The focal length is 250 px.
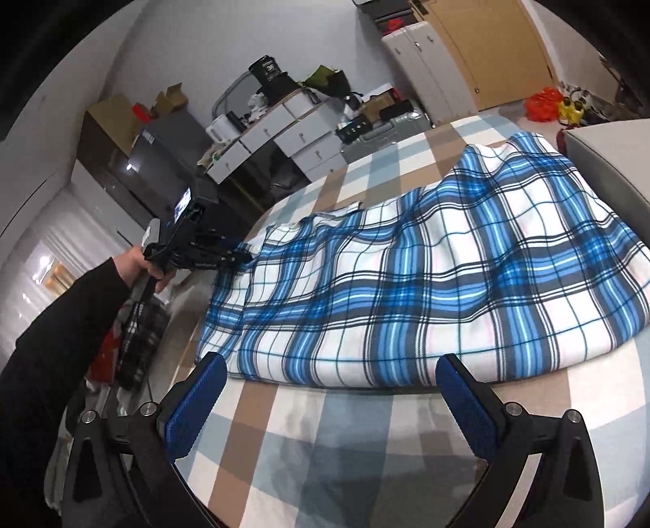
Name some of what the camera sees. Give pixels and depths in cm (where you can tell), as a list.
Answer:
- grey padded block [601, 154]
- cloth [427, 284]: 17.6 cm
- bed cover [325, 447]: 17.1 cm

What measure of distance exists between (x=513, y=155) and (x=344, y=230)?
20.8 cm

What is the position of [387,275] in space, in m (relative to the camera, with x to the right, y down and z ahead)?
(0.043, -0.006, 0.200)

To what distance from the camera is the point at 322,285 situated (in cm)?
24.1

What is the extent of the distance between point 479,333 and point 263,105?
1682 millimetres

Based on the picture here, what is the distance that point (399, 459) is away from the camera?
135 millimetres

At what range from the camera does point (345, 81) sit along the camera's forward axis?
45.03 inches

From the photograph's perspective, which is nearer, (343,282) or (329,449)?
(329,449)

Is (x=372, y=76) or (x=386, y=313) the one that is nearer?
(x=386, y=313)

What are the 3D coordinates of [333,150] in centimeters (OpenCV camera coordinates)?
(-0.7, -78.2, 134.0)

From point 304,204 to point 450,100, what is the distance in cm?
107.6

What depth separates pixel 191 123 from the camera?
1501 millimetres

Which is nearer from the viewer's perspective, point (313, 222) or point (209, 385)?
point (209, 385)

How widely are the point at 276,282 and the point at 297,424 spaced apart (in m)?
0.164

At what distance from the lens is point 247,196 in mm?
1792

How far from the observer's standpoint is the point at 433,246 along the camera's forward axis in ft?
0.636

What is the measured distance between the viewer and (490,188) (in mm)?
182

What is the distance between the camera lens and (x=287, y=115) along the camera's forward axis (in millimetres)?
1212
